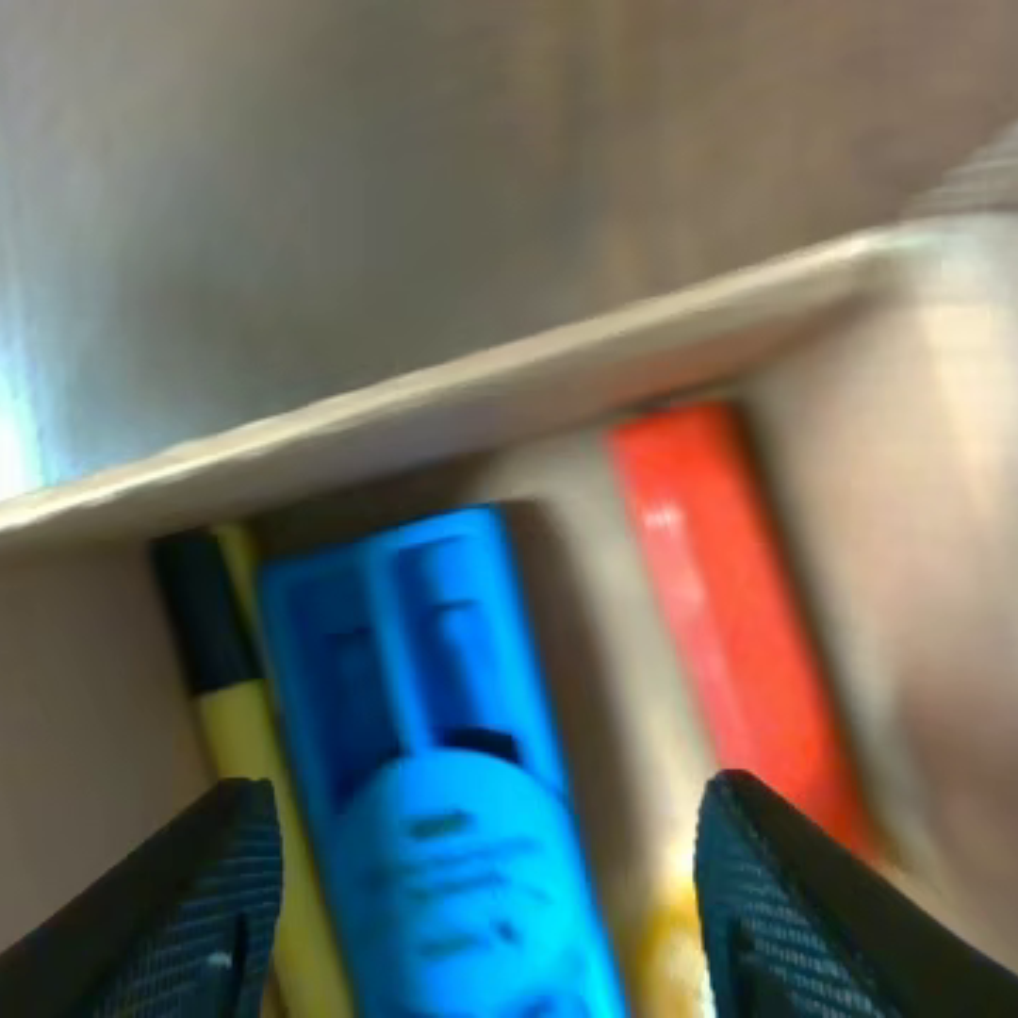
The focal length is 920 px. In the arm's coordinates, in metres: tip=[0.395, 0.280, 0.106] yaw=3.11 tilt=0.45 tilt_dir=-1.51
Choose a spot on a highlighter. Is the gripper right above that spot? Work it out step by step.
Highlighter: pixel (202, 598)
Spot straight below the gripper: (500, 686)
Gap right in the picture ≈ -0.062 m
Gap up in the picture ≈ 0.017 m
Picture right, in the arm's axes = (cos(yaw), sin(yaw)) = (cos(3.11), sin(3.11)) = (-1.000, 0.032)
Picture up, in the arm's axes = (-sin(yaw), cos(yaw)) = (-0.032, -1.000)
Move = gap right * picture right + gap up * picture up = -0.062 * (-1.000, 0.032) + 0.017 * (-0.032, -1.000) = (0.061, -0.019) m
Target = tip + move = (0.395, 0.280) + (0.061, -0.019) = (0.456, 0.261) m
Distance to move = sqrt(0.061^2 + (-0.019)^2) = 0.064 m
Lined up (within 0.02 m)? 0.064 >= 0.02, so no
